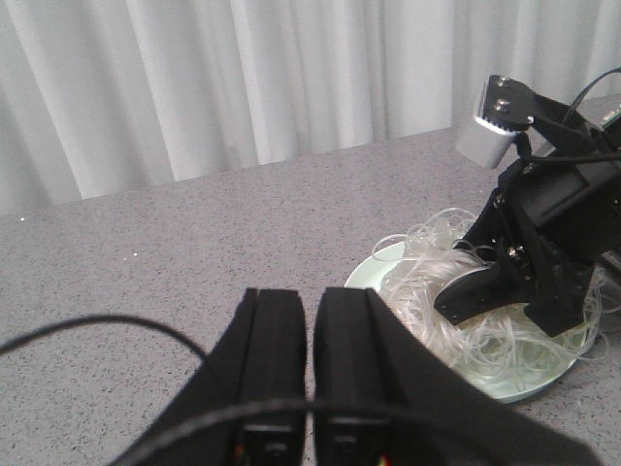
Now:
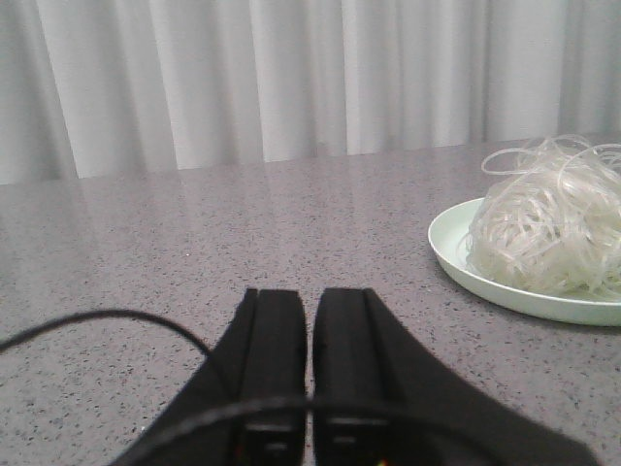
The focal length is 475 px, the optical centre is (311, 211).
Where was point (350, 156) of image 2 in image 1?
[260, 163]
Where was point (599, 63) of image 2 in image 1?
[485, 54]
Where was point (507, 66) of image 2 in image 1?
[403, 63]
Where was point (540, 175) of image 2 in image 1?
[426, 269]
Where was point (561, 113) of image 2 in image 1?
[452, 104]
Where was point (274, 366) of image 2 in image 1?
on the gripper
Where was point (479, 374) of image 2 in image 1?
out of view
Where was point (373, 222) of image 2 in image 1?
[287, 269]
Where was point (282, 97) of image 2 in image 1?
[183, 108]
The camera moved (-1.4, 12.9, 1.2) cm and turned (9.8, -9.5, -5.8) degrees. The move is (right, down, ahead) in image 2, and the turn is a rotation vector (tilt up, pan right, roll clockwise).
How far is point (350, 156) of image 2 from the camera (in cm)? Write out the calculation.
Same point in image 1: (260, 163)
Lens distortion: small
Corrected for the turn = (260, 163) rotated by (-9.8, 9.5, 5.8) degrees = (340, 244)
Parallax in y = 244 - 156 = 88 px
Pixels from centre = 244 - 211 = 33 px
Depth = (focal length × move down - pixels from centre × move ahead) / parallax = (475 × 12.9 - 33 × 1.2) / 88 = (6127.5 - 39.6) / 88 = 6087.9 / 88 = 69.2 cm
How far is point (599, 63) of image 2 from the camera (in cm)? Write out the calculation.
Same point in image 1: (485, 54)
Lens distortion: small
Corrected for the turn = (485, 54) rotated by (-9.8, 9.5, 5.8) degrees = (584, 154)
Parallax in y = 154 - 63 = 91 px
Pixels from centre = 154 - 211 = -57 px
Depth = (focal length × move down - pixels from centre × move ahead) / parallax = (475 × 12.9 - (-57) × 1.2) / 91 = (6127.5 - (-68.4)) / 91 = 6195.9 / 91 = 68.1 cm
